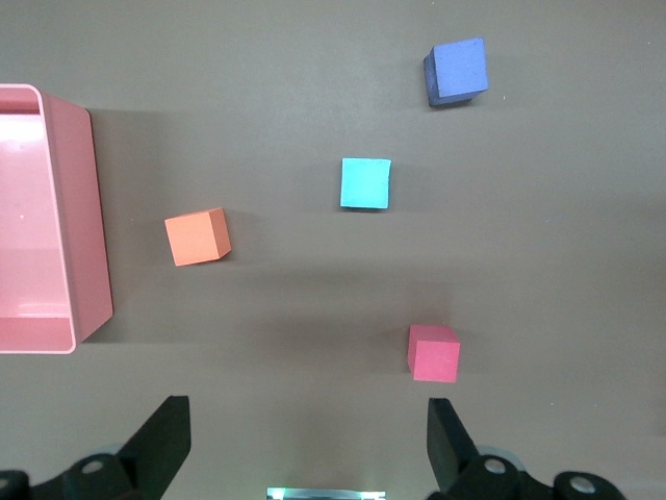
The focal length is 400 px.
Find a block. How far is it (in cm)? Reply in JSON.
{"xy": [456, 77], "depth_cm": 47.0}
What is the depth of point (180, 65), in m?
0.53
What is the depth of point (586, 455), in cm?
63.3
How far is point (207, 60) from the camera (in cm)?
52.6
